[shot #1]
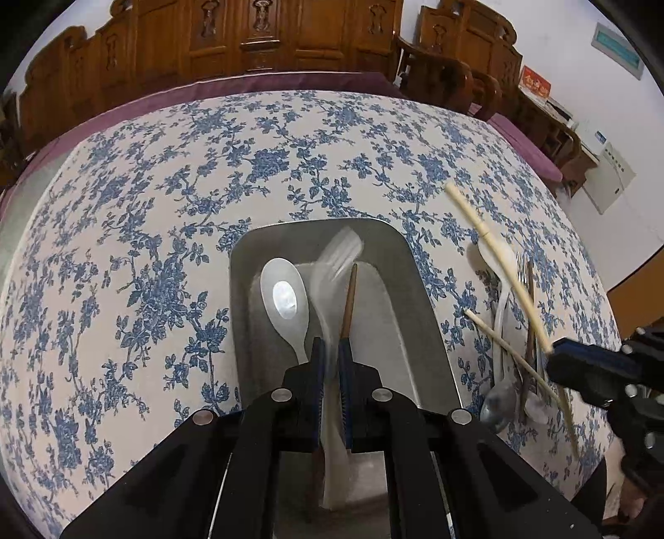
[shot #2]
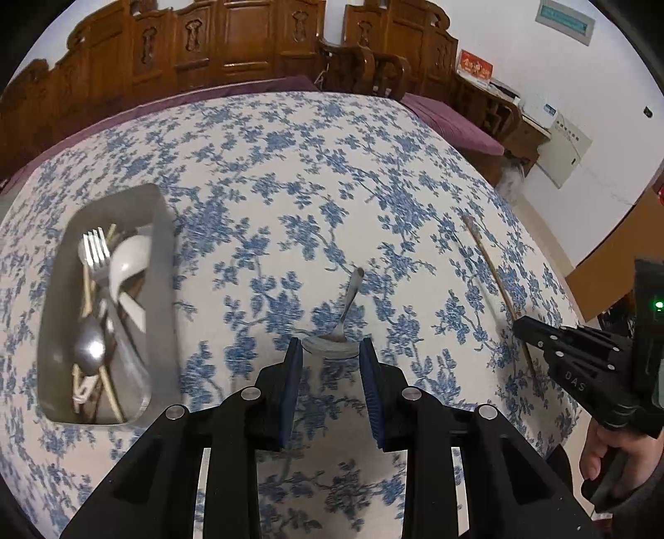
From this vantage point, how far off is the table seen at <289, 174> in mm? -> 297 millimeters.
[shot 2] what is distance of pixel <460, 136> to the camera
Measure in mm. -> 777 millimeters.
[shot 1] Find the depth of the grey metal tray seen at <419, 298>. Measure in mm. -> 169 millimeters.
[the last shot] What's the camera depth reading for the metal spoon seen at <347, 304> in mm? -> 213 millimeters.
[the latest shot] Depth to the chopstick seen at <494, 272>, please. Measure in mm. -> 261 millimeters.
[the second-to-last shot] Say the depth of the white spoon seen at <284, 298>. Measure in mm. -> 177 millimeters.
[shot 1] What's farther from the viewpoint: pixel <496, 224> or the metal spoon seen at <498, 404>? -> Pixel <496, 224>.
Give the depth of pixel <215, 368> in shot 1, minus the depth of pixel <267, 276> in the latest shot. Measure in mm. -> -48 millimeters.
